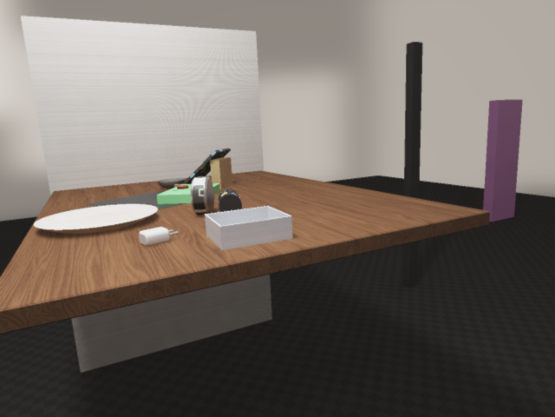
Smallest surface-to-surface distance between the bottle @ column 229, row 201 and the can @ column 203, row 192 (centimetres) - 0.9 cm
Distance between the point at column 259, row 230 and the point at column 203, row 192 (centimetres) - 25.2 cm
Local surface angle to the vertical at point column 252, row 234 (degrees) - 0 deg
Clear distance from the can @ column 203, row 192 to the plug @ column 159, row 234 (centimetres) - 14.4 cm
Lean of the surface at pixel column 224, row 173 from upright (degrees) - 0 deg
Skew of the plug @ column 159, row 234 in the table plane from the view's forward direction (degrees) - 49 deg
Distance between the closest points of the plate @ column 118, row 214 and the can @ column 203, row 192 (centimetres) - 7.8 cm
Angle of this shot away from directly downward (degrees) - 79 deg
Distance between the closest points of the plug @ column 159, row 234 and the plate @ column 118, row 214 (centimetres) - 10.6 cm
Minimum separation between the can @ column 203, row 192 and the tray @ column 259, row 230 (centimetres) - 14.0 cm
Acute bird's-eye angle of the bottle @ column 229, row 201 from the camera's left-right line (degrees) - 81 deg
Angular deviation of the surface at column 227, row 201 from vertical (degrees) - 1 deg
